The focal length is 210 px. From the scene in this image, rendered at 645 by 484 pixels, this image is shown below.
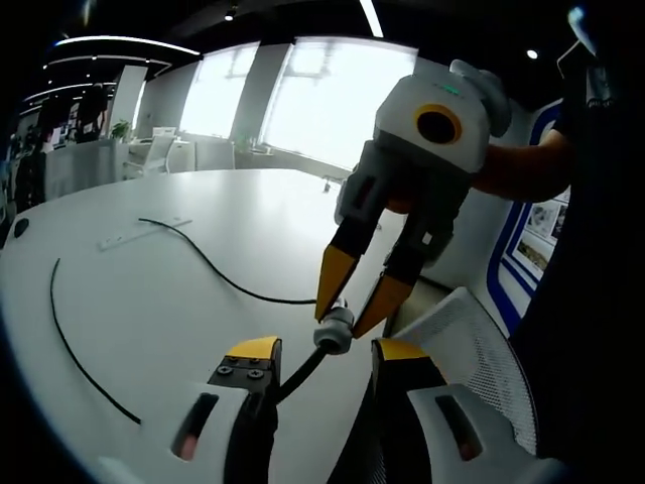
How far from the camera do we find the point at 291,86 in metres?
2.38

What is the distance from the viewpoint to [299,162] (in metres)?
2.57

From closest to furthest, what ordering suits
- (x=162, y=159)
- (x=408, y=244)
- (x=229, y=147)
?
(x=408, y=244), (x=229, y=147), (x=162, y=159)

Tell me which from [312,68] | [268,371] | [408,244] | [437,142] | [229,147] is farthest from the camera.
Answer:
[312,68]

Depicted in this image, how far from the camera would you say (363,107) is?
2.14 meters

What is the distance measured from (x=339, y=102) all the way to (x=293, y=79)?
0.85 m

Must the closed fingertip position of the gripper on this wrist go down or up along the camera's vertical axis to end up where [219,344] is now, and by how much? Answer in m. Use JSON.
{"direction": "down", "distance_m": 0.084}

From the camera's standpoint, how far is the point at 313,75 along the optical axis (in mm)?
2224

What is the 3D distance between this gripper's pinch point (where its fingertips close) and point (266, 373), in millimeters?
50

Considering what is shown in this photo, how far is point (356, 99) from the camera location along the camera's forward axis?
2143 millimetres

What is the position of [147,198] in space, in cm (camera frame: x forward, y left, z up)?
(56.6, 65.8, 17.0)

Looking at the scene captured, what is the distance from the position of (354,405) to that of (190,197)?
0.83 meters

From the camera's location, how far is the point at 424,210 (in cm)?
13.5

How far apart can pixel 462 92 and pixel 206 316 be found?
39.2cm

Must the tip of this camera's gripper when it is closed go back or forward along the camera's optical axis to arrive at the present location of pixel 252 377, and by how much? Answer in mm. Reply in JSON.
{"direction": "back", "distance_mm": 46}

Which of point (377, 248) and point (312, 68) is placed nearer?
point (377, 248)

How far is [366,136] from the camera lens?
224.3 cm

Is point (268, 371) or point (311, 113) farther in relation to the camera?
point (311, 113)

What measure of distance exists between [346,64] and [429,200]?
2.99 m

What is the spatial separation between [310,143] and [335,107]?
22.70 inches

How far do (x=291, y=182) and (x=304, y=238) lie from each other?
931mm

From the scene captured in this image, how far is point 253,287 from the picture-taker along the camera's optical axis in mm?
389

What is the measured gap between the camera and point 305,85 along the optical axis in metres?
2.31

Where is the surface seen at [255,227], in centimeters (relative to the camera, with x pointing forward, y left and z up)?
(63.0, 21.8, 5.2)

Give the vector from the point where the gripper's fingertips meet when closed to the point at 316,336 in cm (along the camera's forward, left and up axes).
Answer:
(0.4, 0.9, 0.3)

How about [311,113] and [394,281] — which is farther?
[311,113]

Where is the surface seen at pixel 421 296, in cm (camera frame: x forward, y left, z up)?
(222.5, -109.3, -60.4)
